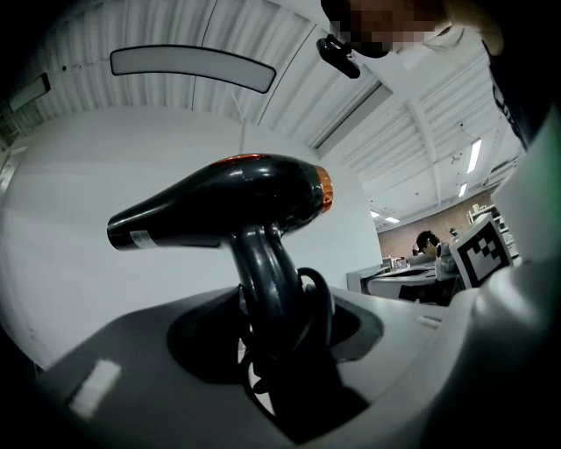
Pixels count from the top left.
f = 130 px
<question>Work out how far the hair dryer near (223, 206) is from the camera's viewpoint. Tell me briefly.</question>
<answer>Somewhere near 9.1 centimeters.</answer>
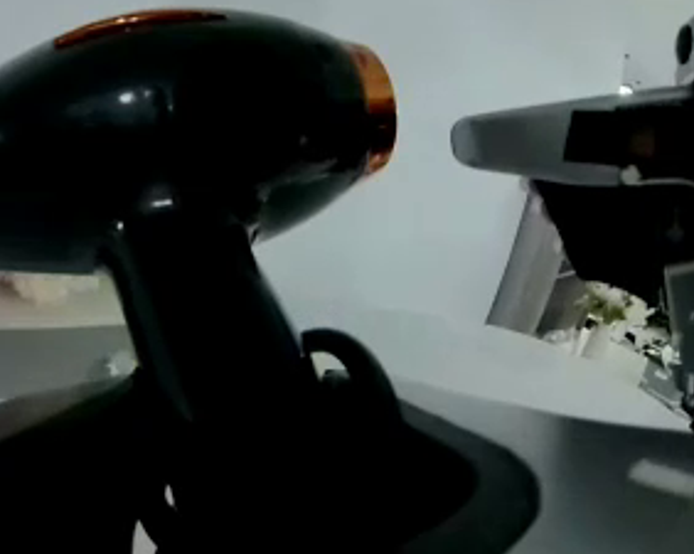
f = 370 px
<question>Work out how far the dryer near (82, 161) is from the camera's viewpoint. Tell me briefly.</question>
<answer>Somewhere near 8.2 centimeters.</answer>
